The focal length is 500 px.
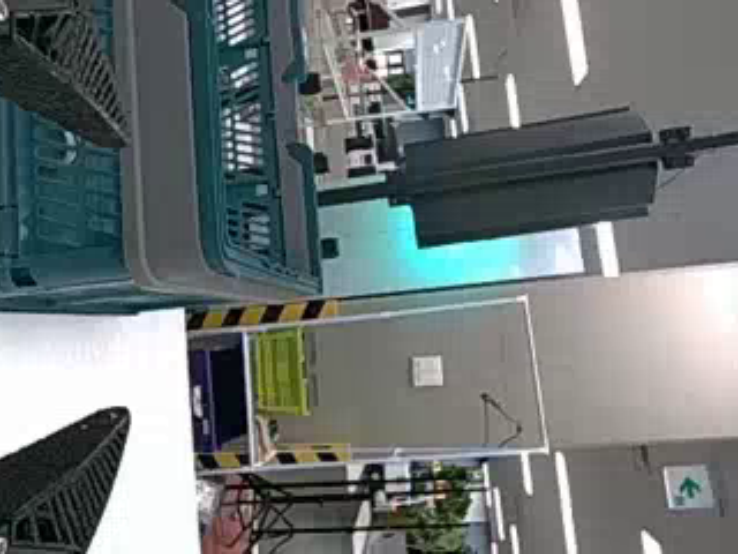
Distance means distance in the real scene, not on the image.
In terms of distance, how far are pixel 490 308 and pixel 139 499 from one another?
5.894 feet

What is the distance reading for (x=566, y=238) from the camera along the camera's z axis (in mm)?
2225

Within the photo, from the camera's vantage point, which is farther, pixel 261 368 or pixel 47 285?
pixel 261 368

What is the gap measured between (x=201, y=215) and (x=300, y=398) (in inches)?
68.51

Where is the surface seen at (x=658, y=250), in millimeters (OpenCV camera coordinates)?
(1735, -160, 3140)

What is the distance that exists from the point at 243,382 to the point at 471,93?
572.7cm

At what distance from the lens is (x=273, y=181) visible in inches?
22.65

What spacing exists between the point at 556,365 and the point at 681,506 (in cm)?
126.9

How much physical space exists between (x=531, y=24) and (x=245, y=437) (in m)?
5.007

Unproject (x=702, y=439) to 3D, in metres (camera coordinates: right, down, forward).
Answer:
(1.285, 0.630, 2.032)

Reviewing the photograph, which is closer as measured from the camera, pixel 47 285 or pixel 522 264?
pixel 47 285

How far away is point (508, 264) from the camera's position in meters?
2.238

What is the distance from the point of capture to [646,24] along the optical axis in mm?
3263

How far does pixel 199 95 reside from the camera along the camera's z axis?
11.14 inches

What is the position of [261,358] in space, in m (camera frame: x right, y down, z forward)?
(-0.429, 0.326, 1.971)

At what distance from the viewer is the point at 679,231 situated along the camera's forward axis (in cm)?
295.6

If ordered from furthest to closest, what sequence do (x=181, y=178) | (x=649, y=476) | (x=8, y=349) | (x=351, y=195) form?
(x=649, y=476), (x=351, y=195), (x=8, y=349), (x=181, y=178)

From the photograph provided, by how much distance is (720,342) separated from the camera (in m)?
2.062

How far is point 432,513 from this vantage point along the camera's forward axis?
13.010 feet

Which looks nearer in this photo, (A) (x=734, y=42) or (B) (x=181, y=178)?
(B) (x=181, y=178)

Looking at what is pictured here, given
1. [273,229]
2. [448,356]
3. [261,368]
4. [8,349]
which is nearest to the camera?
[8,349]

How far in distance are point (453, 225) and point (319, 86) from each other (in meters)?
0.728

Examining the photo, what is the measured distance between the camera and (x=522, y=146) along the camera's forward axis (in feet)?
5.017
